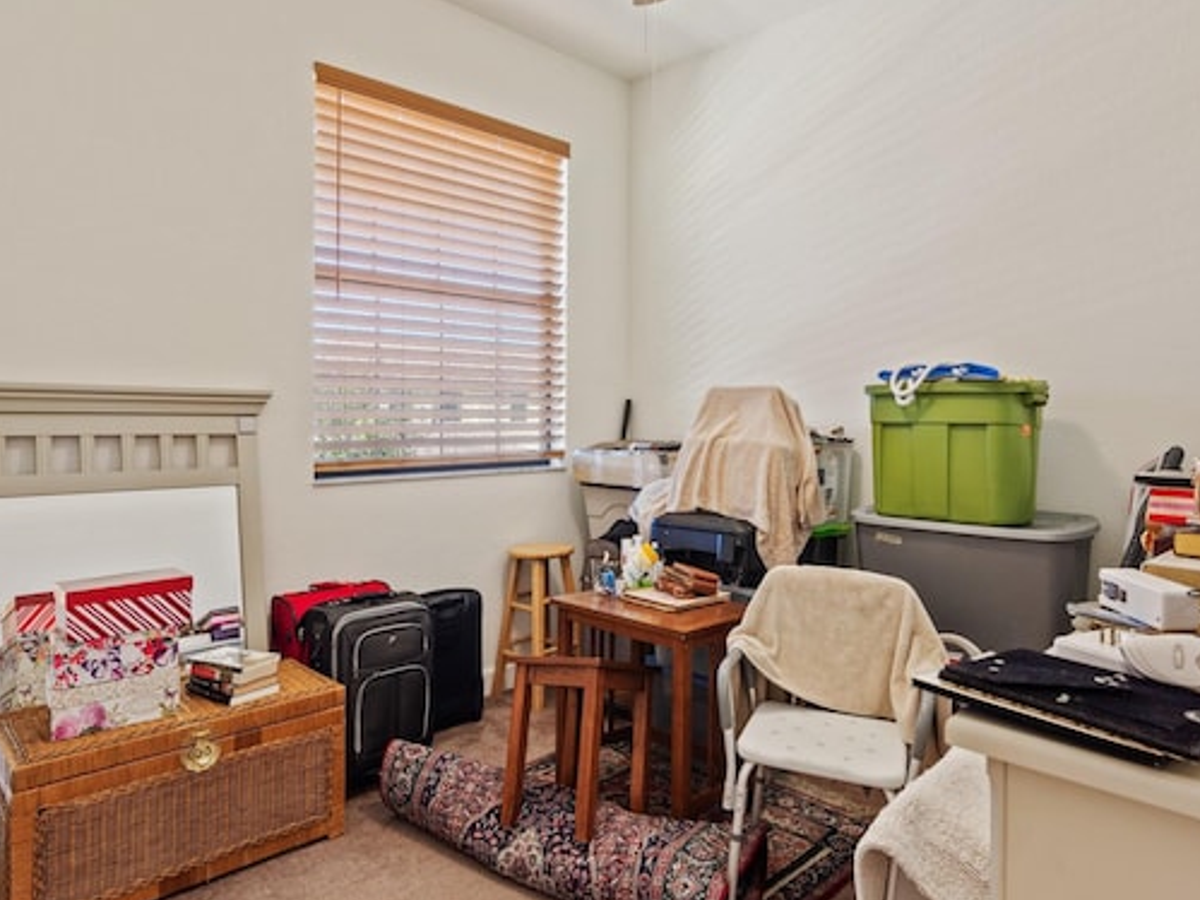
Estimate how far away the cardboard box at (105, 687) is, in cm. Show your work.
Endpoints: (46, 687), (181, 687)
True span ≈ 34.4 cm
Span in pixels = 181 − 46 = 135 px
Focal length ≈ 840 px
Depth = focal length × true span / span in pixels = 840 × 34.4 / 135 = 214.0 cm
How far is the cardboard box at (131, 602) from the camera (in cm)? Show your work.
Endpoints: (56, 612), (194, 601)
True span ≈ 35.8 cm
Span in pixels = √((194 − 56)² + (612 − 601)²) = 138 px
Depth = focal length × true span / span in pixels = 840 × 35.8 / 138 = 217.9 cm
